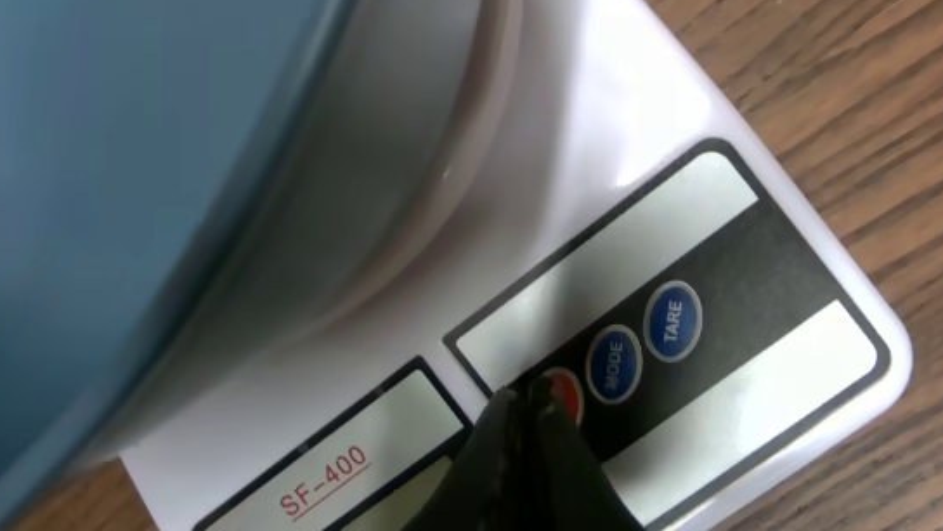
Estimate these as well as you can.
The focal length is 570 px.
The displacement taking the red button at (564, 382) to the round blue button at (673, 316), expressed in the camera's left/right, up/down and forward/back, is 2 cm right, 1 cm up and 0 cm back.
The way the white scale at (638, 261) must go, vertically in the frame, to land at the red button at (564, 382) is down.
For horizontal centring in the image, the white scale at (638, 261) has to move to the left.
